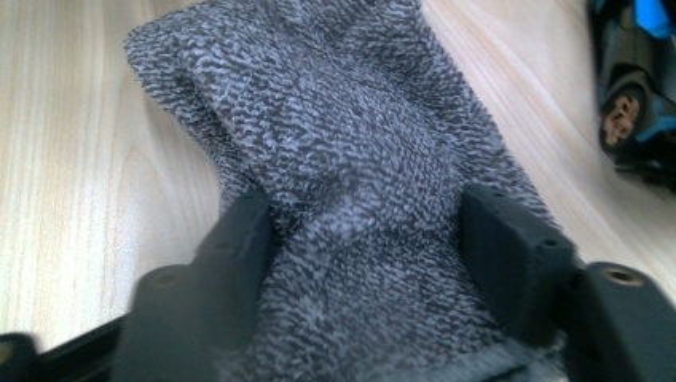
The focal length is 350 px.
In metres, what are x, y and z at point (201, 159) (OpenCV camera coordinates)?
(-0.051, -0.011, 0.130)

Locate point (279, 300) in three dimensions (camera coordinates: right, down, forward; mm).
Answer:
(-13, 24, 75)

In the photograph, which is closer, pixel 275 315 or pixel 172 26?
pixel 275 315

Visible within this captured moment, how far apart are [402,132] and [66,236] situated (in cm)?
11.8

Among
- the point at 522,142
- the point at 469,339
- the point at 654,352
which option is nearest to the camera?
the point at 654,352

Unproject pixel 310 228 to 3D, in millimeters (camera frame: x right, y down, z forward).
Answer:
(-6, 9, 81)

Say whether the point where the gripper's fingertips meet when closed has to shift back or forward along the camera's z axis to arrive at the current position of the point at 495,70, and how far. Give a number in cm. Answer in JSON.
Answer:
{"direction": "forward", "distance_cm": 3.2}

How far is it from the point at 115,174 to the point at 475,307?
0.129m

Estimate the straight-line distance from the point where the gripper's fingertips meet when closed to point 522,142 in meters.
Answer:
0.067

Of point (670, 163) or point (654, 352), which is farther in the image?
point (670, 163)

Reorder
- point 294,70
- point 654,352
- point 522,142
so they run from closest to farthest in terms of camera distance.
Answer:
point 654,352, point 294,70, point 522,142

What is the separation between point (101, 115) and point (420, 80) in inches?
5.01

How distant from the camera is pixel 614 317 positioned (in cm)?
5.1

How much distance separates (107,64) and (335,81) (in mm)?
118

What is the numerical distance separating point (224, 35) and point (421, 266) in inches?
3.16

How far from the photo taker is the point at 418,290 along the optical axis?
80 mm

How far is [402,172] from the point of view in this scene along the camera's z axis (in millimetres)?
91

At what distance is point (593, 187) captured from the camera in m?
0.120

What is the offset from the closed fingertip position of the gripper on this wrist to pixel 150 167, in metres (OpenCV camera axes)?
(-0.079, -0.015, 0.017)

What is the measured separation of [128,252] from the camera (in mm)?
115

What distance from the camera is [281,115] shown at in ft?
0.297

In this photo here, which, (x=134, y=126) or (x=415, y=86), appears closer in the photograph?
(x=415, y=86)

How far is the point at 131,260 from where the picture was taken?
4.49 inches

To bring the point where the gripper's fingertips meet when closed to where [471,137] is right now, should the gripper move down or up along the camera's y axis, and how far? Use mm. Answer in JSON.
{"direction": "up", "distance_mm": 22}

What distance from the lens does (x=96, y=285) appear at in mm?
111

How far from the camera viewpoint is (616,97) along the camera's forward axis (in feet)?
0.399

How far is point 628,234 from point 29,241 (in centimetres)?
20.1
